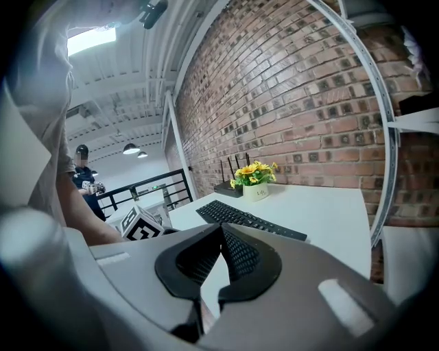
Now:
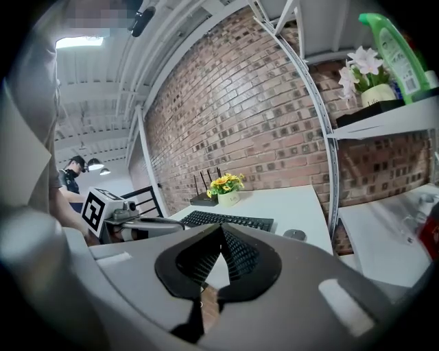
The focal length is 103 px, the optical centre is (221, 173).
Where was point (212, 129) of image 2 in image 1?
[242, 108]
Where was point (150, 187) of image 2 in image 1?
[181, 170]
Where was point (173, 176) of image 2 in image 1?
[203, 160]
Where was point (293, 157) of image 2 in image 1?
[343, 148]
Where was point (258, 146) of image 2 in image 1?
[299, 129]
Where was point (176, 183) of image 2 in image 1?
[205, 167]
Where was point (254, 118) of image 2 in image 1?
[293, 92]
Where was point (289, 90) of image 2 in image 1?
[335, 58]
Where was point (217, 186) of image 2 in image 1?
[243, 176]
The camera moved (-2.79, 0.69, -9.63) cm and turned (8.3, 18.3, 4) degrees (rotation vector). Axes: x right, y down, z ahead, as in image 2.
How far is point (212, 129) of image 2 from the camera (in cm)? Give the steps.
In image 1: (242, 108)
Lens distortion: too large to triangulate
Depth by eye ≈ 80.8 cm
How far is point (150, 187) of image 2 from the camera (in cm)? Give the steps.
In image 1: (181, 170)
Lens distortion: too large to triangulate
Depth by eye ≈ 167.6 cm
